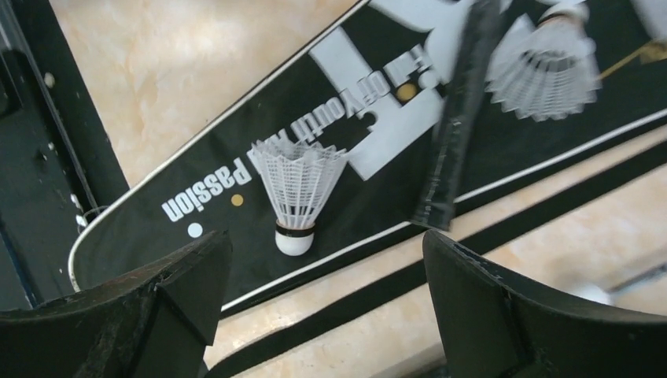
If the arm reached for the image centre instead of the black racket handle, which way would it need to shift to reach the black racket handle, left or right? Right
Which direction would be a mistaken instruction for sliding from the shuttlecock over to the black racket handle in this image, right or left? Left
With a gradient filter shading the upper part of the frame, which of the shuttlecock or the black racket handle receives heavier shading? The black racket handle
